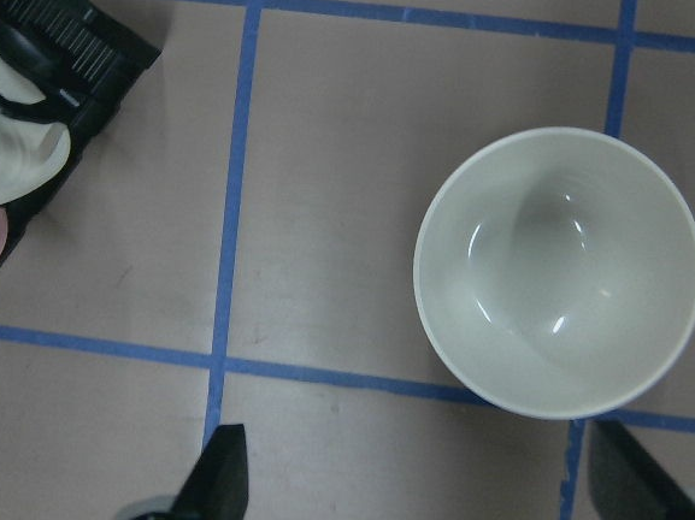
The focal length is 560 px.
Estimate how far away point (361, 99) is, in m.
0.36
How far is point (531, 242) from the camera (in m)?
0.36
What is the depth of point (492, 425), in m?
0.37
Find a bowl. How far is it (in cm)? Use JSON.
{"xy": [558, 264], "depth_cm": 36.1}
